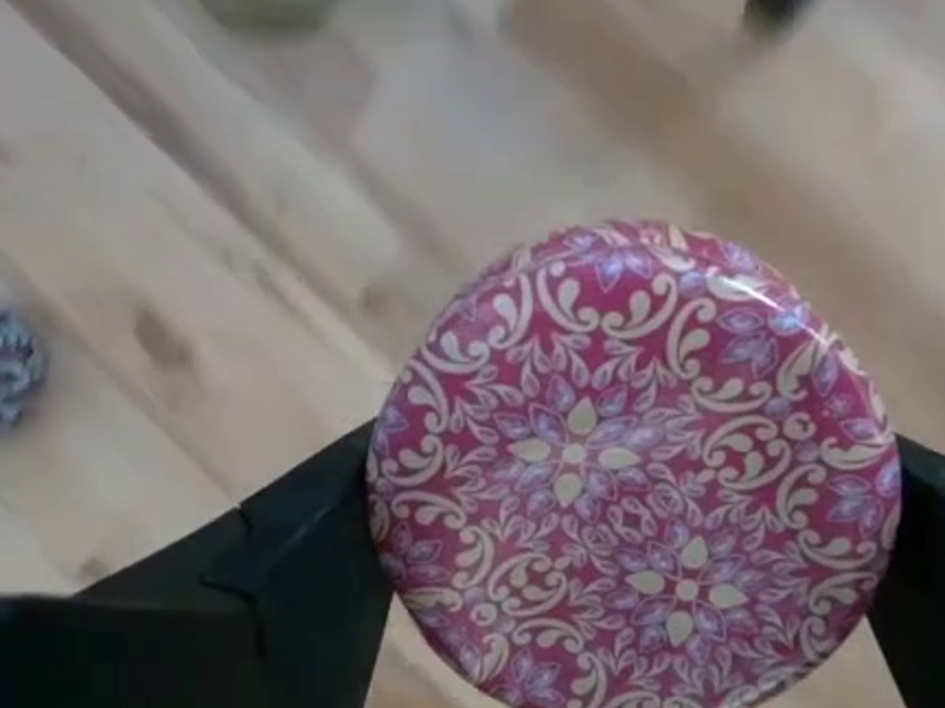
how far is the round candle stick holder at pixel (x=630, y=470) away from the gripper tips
Approx. 29 mm
